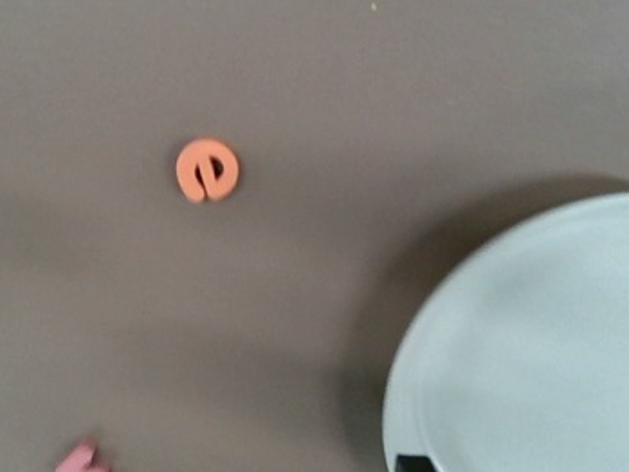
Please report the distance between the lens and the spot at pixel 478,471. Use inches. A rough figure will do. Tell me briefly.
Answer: Relative to the camera, the spot at pixel 478,471 sits at a depth of 14 inches.
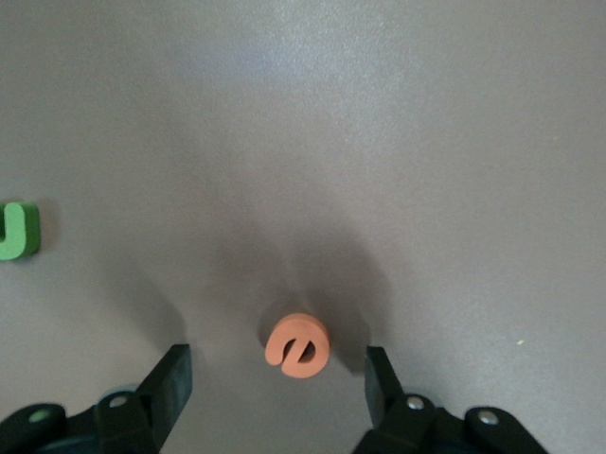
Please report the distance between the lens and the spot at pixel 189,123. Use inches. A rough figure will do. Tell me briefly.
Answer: Relative to the camera, the spot at pixel 189,123 sits at a depth of 6 inches.
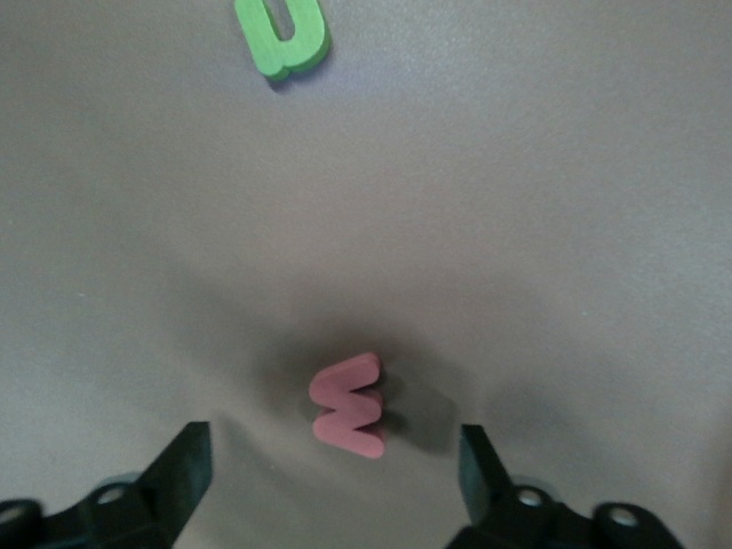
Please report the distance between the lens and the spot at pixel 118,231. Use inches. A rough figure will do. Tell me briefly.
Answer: Relative to the camera, the spot at pixel 118,231 sits at a depth of 6 inches.
